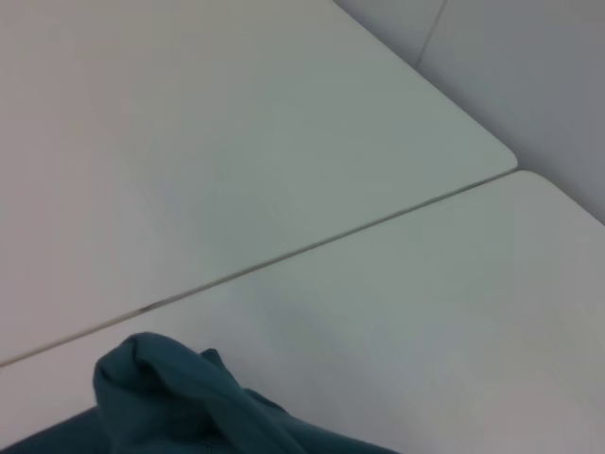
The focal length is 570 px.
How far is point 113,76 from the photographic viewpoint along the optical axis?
540mm

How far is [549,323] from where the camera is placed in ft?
1.56

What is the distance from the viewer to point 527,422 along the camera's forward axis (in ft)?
1.30

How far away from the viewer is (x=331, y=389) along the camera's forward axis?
0.37m

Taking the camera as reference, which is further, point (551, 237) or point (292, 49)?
point (292, 49)

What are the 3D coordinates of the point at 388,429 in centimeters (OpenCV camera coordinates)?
(5.8, 12.5, 36.3)

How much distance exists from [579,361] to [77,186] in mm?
407

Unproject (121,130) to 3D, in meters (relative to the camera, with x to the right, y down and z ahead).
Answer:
(-0.148, -0.085, 0.490)

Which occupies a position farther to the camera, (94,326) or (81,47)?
(81,47)

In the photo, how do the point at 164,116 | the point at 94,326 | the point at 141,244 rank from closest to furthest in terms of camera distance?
the point at 94,326 → the point at 141,244 → the point at 164,116

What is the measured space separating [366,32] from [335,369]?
0.52 meters

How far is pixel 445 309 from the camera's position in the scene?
1.482ft

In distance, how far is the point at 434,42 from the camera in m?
0.71

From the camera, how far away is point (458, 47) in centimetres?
68.6

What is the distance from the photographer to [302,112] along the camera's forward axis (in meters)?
0.59

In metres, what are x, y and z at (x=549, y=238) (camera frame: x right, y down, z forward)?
(0.245, 0.008, 0.561)

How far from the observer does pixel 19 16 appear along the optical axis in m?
0.56

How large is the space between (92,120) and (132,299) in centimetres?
18.9

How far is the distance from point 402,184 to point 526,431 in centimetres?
24.8

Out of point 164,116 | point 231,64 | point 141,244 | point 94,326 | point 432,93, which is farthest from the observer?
point 432,93

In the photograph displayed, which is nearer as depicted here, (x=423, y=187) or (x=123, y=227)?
(x=123, y=227)

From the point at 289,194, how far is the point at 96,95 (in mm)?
193

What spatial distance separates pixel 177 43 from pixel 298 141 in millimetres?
180
